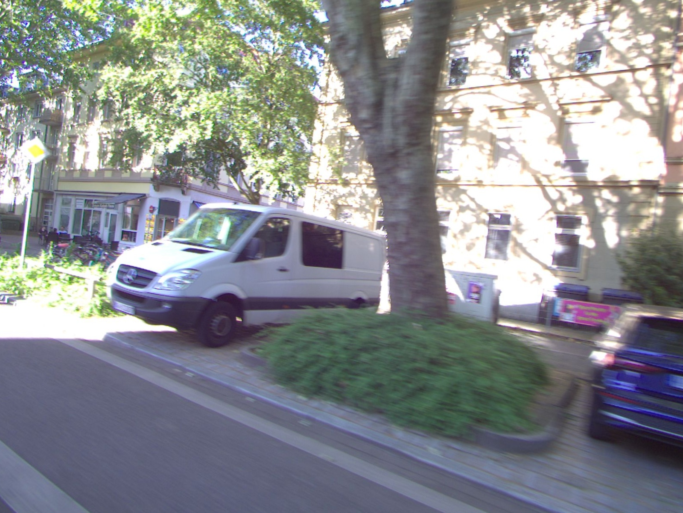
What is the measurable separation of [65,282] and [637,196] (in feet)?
52.9

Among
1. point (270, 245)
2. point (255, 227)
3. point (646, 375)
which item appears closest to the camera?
point (646, 375)

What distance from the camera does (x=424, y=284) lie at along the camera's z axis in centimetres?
559

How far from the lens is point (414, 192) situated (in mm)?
5367

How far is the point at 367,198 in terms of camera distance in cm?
1929

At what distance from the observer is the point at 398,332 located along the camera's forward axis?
5069 mm

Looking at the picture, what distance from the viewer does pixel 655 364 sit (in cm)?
362

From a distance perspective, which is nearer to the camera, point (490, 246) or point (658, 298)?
point (658, 298)

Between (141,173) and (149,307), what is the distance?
2677cm

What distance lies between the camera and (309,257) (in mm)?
7881

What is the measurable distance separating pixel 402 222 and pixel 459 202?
1216cm

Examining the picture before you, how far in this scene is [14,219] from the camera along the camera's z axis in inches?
1353

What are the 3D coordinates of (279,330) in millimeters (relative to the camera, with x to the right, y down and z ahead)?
(-1206, 1398, 8262)

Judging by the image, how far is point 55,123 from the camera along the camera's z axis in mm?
36353

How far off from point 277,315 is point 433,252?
308 centimetres

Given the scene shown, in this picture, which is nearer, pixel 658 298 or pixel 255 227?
pixel 255 227

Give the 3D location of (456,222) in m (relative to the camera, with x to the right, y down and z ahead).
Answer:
(4.68, -1.29, 16.87)

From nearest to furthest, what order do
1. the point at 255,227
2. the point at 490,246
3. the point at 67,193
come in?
the point at 255,227, the point at 490,246, the point at 67,193

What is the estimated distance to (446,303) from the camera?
5.74m

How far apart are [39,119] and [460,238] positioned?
40325 mm

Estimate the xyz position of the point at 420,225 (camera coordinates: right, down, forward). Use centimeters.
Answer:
(104, -39, 545)

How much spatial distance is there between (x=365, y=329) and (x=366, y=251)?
4.34 m

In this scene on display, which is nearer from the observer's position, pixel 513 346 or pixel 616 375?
pixel 616 375
